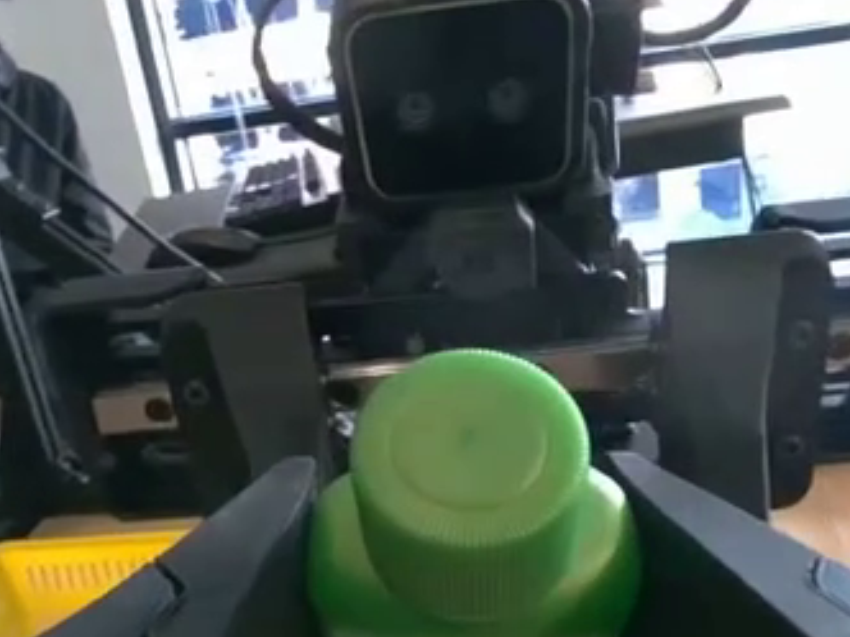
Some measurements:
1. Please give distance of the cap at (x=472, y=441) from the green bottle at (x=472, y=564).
That's roughly 1.1 cm.
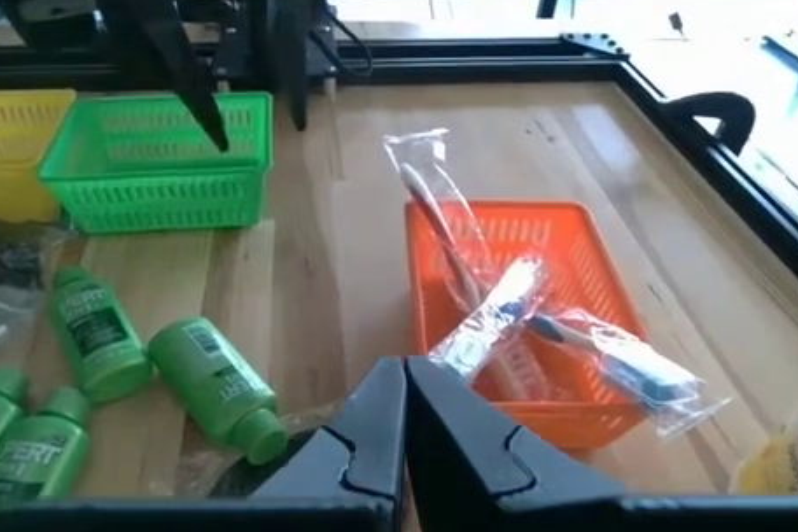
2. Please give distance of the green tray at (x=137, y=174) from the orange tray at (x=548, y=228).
That's roughly 26.5 cm.
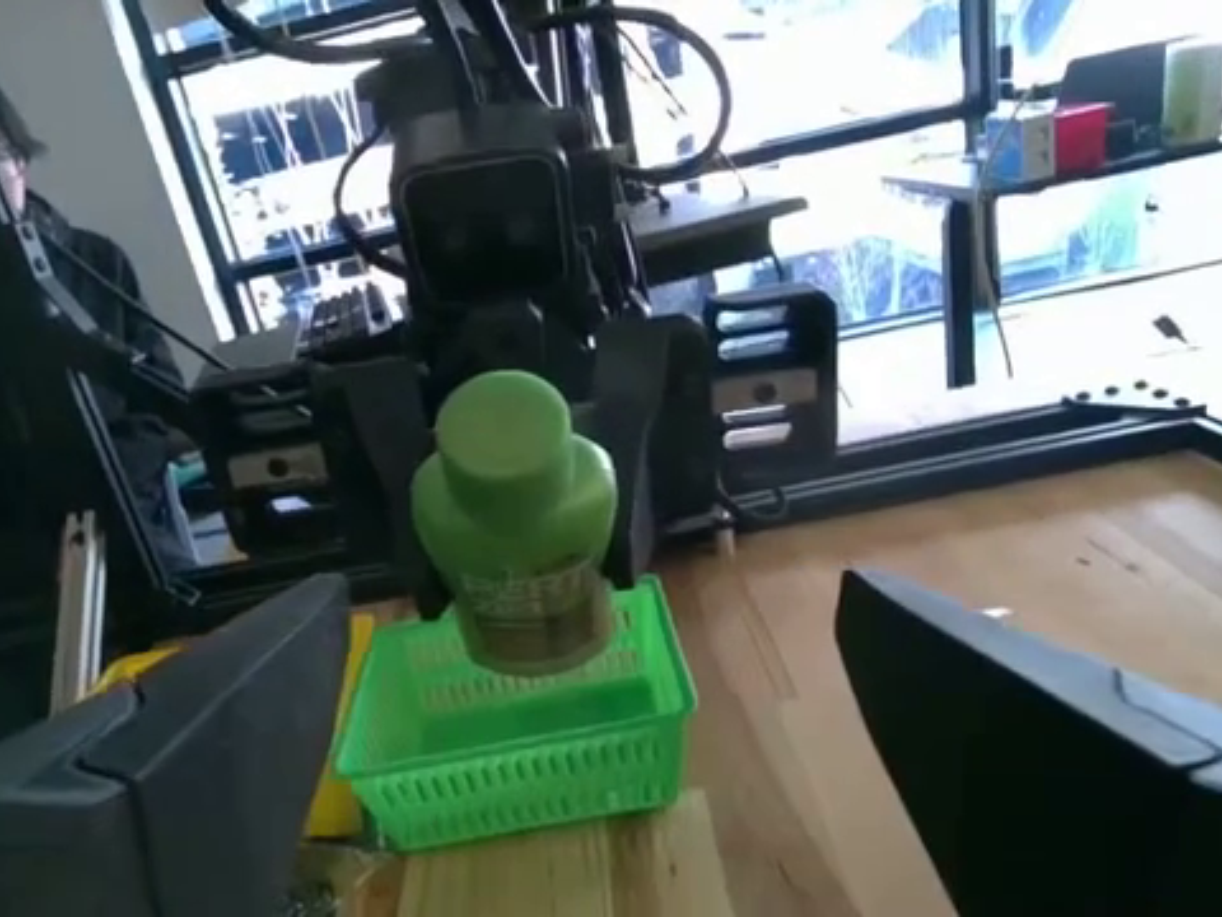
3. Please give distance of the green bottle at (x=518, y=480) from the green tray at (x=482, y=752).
That's roughly 22.5 cm.
